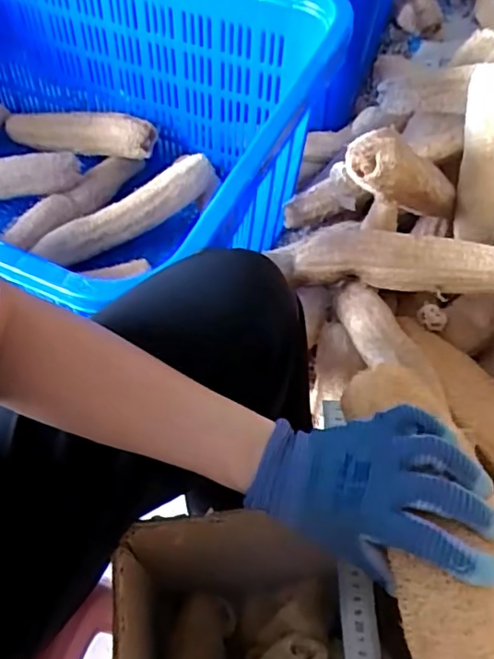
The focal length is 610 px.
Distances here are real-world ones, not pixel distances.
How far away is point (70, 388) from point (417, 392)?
0.251 meters

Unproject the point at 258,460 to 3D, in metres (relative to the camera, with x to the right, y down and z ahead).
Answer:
(0.008, 0.089, 0.411)

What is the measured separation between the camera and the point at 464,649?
0.325 metres

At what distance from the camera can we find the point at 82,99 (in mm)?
1150

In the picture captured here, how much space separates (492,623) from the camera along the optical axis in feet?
1.108

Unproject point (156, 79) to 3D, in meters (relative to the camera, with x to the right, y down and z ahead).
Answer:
(-0.154, -0.423, 1.030)

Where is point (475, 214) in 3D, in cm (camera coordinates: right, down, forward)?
(33.6, -17.0, 90.1)

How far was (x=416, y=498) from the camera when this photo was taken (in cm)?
35.5

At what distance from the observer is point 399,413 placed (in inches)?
15.66

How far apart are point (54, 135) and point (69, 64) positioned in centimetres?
12.5

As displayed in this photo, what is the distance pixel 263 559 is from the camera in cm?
63.4

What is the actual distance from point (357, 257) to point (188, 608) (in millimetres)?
475

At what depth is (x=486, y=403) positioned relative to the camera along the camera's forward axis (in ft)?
2.492

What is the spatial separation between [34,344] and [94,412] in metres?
0.061

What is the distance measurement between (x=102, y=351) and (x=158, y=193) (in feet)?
2.123

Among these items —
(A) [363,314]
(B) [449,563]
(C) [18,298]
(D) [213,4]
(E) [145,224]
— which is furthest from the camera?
(E) [145,224]

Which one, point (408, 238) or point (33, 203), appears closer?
point (408, 238)

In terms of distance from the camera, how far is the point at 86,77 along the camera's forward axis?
109.3cm

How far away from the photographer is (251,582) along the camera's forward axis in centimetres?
70.6

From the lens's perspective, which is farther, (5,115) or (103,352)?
(5,115)

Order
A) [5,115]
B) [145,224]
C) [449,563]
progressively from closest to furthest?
[449,563]
[145,224]
[5,115]

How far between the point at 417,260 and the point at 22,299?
509 millimetres

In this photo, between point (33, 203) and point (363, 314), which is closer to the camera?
point (363, 314)
